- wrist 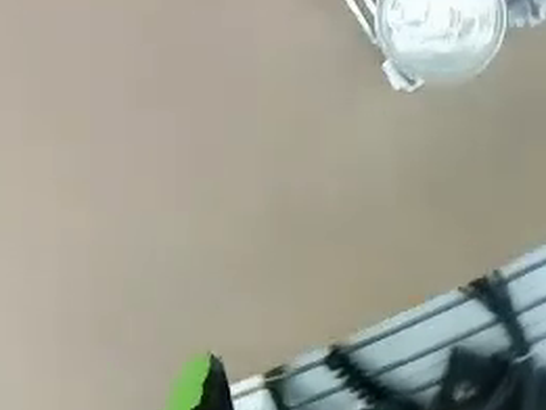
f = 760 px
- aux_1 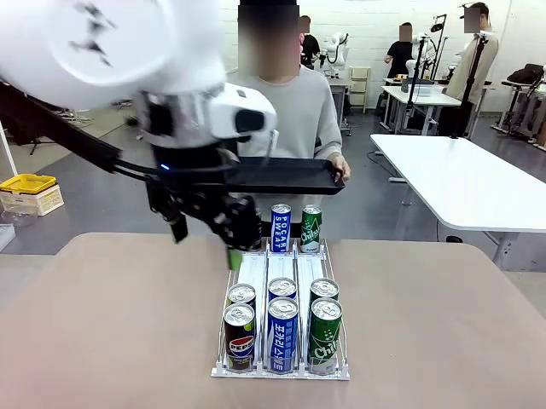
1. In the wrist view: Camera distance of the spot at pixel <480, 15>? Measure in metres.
The estimated depth of the spot at pixel <480, 15> from the camera is 0.277 metres.
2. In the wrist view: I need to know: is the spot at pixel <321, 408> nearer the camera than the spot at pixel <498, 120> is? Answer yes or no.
no
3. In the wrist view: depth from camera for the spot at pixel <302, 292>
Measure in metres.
The spot at pixel <302, 292> lies at roughly 0.475 metres from the camera.
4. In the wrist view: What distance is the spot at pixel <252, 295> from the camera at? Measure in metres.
The z-distance from the camera to the spot at pixel <252, 295> is 0.486 metres.
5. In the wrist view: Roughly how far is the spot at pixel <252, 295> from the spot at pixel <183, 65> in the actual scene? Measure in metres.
From the spot at pixel <252, 295> to the spot at pixel <183, 65> it is 0.151 metres.
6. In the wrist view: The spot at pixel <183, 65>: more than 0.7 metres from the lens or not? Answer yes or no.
no
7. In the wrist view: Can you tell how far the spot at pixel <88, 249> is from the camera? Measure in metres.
Seen from the camera, the spot at pixel <88, 249> lies at a depth of 0.508 metres.
